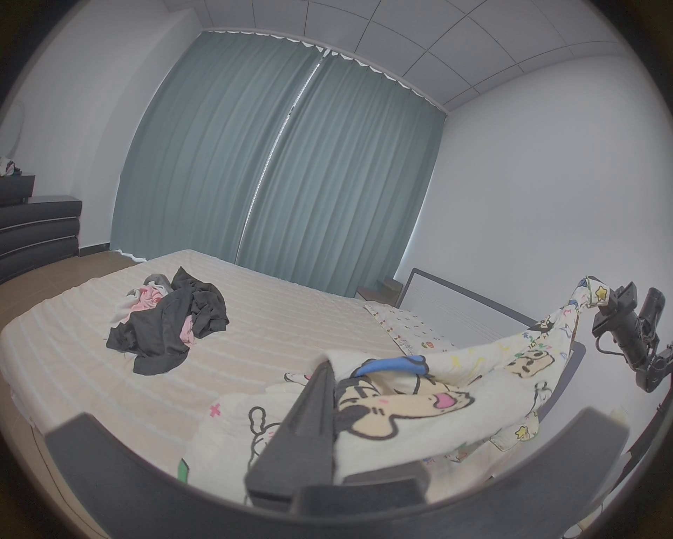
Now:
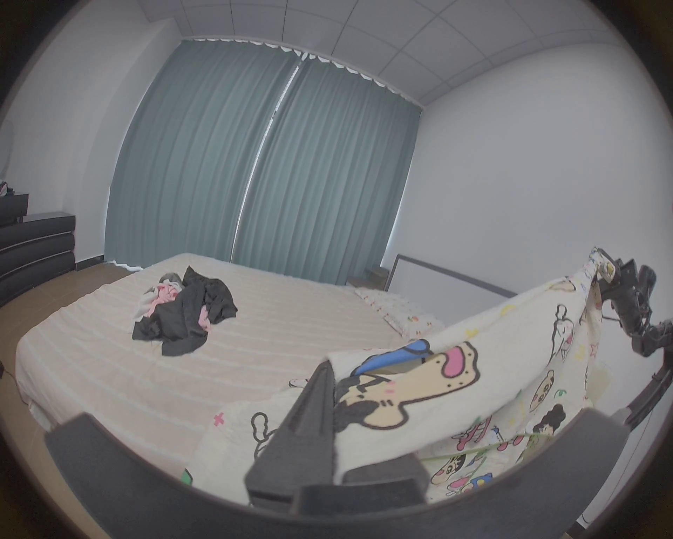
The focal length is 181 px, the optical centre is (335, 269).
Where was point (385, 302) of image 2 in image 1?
[397, 322]
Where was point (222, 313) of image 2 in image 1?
[210, 325]
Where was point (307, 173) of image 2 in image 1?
[322, 175]
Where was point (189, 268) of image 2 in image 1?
[181, 270]
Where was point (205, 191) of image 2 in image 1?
[215, 186]
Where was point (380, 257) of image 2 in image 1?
[394, 269]
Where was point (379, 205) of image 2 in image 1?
[397, 213]
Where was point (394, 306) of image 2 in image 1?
[406, 327]
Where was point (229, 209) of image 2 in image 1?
[237, 207]
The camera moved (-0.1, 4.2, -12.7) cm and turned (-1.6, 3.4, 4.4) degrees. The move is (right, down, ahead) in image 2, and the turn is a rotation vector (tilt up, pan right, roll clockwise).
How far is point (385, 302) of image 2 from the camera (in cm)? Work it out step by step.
Same point in image 1: (397, 322)
Lens distortion: small
With the camera's turn undone = (397, 322) rotated by (1.6, -3.4, -4.4) degrees = (388, 311)
Disparity in y = 311 - 302 = 9 px, too small to triangulate
Depth by eye ≈ 130.0 cm
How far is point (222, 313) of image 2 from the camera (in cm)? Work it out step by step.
Same point in image 1: (210, 325)
Lens distortion: too large to triangulate
Depth by eye ≈ 67.7 cm
